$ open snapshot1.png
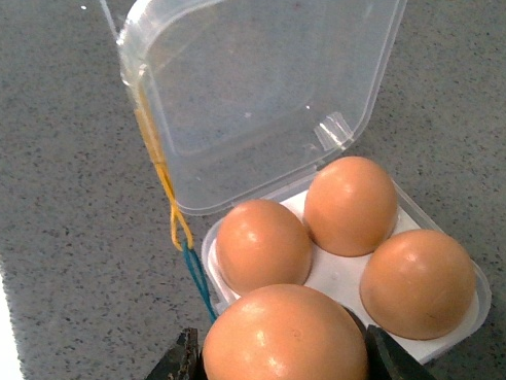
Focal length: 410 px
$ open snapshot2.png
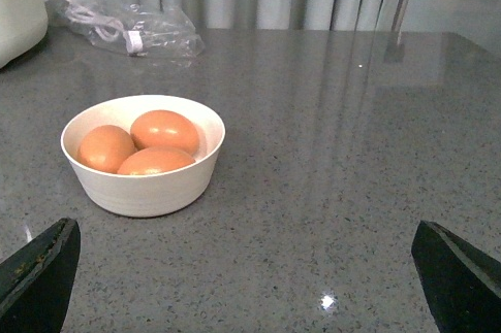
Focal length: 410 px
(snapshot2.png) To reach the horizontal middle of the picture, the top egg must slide right.
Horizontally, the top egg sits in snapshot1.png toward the right.
